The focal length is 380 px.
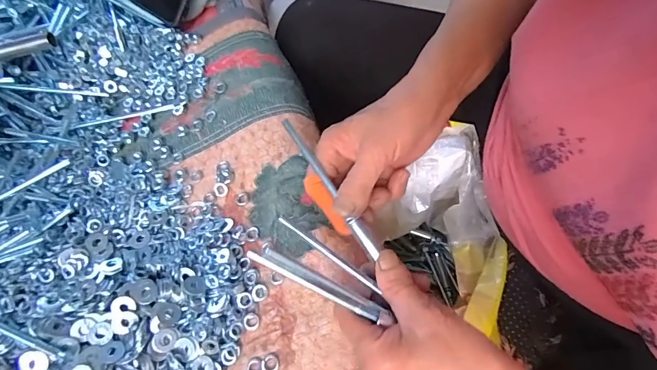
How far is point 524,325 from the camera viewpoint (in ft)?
1.344

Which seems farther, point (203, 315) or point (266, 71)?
point (266, 71)

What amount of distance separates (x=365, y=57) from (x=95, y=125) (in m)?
0.348

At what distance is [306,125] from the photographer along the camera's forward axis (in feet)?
1.320

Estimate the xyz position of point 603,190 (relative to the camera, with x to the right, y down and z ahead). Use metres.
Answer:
(0.170, 0.003, 0.234)

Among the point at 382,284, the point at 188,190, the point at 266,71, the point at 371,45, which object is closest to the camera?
the point at 382,284

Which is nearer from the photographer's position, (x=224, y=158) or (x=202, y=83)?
(x=224, y=158)

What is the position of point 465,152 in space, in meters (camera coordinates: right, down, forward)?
(0.147, -0.035, 0.406)

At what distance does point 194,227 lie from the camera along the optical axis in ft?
1.188

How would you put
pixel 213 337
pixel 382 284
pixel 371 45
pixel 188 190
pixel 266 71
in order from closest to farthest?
pixel 382 284 < pixel 213 337 < pixel 188 190 < pixel 266 71 < pixel 371 45

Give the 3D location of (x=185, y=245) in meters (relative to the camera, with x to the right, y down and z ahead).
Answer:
(-0.132, 0.056, 0.351)

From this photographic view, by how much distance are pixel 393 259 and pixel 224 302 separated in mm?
152

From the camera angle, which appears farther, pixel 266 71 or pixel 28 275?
pixel 266 71

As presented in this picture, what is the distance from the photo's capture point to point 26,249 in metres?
0.336

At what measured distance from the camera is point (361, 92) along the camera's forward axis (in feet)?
1.745

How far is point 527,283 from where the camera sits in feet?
1.376

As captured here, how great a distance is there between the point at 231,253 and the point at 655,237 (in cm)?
29.9

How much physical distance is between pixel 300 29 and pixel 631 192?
422 mm

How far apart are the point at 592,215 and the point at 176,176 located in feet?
1.181

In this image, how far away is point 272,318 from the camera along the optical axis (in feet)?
1.025

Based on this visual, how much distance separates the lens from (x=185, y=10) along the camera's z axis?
46.9 centimetres

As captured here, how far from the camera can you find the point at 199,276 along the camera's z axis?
0.332 metres

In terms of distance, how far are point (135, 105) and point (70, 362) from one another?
27.6 cm
